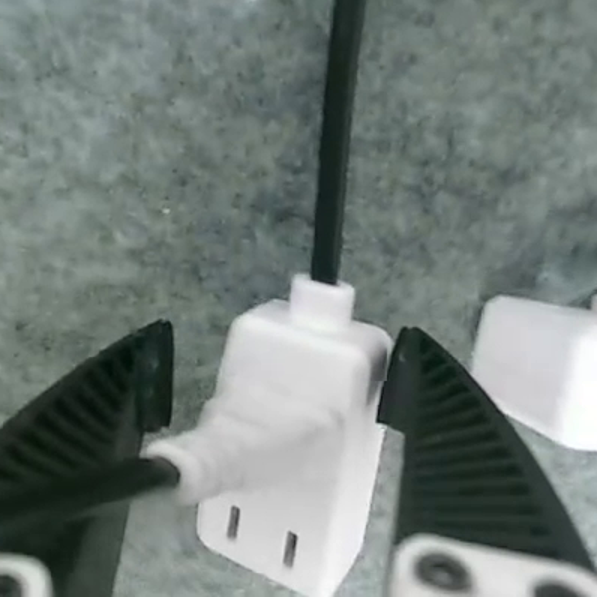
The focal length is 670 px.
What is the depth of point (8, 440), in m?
0.09
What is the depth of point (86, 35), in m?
0.12
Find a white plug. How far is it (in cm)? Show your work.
Pixel: (297, 345)
Endpoints: (218, 552), (373, 326)
Apparent size = √((373 - 218)² + (552 - 326)²) = 274 px
Actual size ≈ 5.0 cm
Distance from the camera = focal length · actual size / apparent size = 670 · 5.0 / 274 = 12.2 cm
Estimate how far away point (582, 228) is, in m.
0.14
